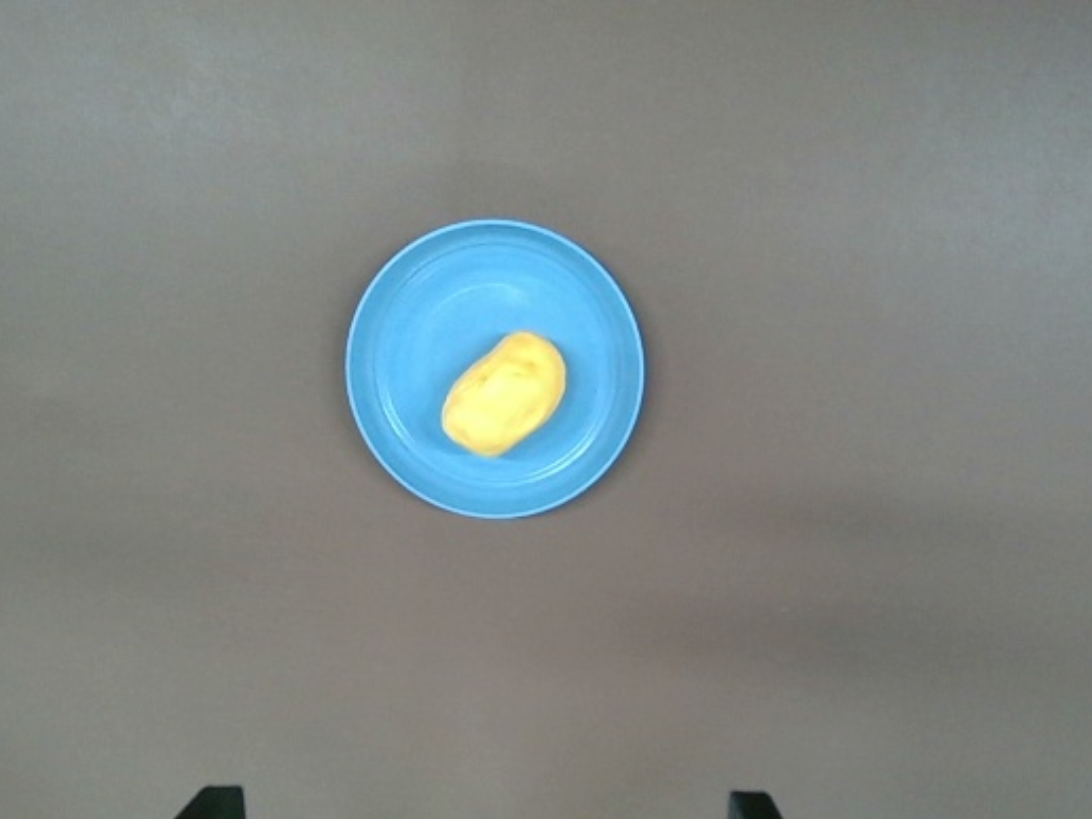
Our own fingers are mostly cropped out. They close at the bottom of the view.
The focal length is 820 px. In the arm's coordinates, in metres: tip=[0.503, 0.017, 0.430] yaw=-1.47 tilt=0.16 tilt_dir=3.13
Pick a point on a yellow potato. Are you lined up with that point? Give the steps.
Yellow potato: pixel (508, 392)
Spot straight below the gripper: (537, 433)
Gap right in the image ≈ -0.017 m
Gap up in the image ≈ 0.035 m
Image right, in the arm's axes = (cos(yaw), sin(yaw)) = (cos(-1.47), sin(-1.47)) = (0.101, -0.995)
Image up, in the arm's axes = (-sin(yaw), cos(yaw)) = (0.995, 0.101)
Move = gap right × image right + gap up × image up = -0.017 × (0.101, -0.995) + 0.035 × (0.995, 0.101) = (0.033, 0.020) m
New position = tip + move = (0.503, 0.017) + (0.033, 0.020) = (0.536, 0.037) m
Length of the move = √(0.033² + 0.020²) = 0.039 m
Lined up (within 0.02 m)? 0.039 ≥ 0.02, so no
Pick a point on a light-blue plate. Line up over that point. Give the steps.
Light-blue plate: pixel (470, 284)
Spot straight below the gripper: (537, 433)
Gap right in the image ≈ -0.043 m
Gap up in the image ≈ 0.102 m
Image right, in the arm's axes = (cos(yaw), sin(yaw)) = (cos(-1.47), sin(-1.47)) = (0.101, -0.995)
Image up, in the arm's axes = (-sin(yaw), cos(yaw)) = (0.995, 0.101)
Move = gap right × image right + gap up × image up = -0.043 × (0.101, -0.995) + 0.102 × (0.995, 0.101) = (0.097, 0.053) m
New position = tip + move = (0.503, 0.017) + (0.097, 0.053) = (0.600, 0.070) m
Length of the move = √(0.097² + 0.053²) = 0.111 m
Lined up already (within 0.02 m)? 0.111 ≥ 0.02, so no
